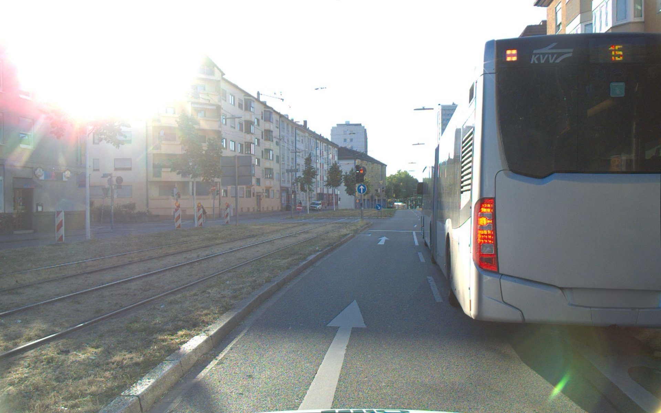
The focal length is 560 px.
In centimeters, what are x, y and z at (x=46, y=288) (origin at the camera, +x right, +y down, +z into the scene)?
(-528, 148, 1013)

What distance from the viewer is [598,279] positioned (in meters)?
5.09

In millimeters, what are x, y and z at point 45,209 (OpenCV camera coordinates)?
(-17532, 356, 33535)

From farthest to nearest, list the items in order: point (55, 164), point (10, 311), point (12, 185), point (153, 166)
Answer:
point (153, 166) > point (55, 164) > point (12, 185) > point (10, 311)

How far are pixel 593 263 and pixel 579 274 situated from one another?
0.16 metres

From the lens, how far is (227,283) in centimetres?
989

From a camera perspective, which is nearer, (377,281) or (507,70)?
(507,70)

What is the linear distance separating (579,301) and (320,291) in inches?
202

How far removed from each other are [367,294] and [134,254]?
32.2 ft

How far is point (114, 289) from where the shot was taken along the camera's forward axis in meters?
9.76

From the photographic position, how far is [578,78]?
16.1ft

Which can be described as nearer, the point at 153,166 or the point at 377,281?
the point at 377,281

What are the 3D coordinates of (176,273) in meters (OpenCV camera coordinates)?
(-3.46, 1.45, 12.08)

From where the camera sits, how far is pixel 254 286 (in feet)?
30.5

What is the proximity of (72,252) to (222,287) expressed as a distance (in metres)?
10.2

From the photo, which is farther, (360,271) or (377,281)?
(360,271)

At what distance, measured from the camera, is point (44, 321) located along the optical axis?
717 cm

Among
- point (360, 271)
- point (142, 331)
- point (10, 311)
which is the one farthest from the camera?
point (360, 271)

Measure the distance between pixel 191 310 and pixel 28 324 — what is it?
2.02 metres

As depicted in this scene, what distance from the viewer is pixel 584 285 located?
16.9ft

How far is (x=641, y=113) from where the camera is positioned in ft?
16.6

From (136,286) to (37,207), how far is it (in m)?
26.5

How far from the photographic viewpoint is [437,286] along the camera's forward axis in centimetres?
1037
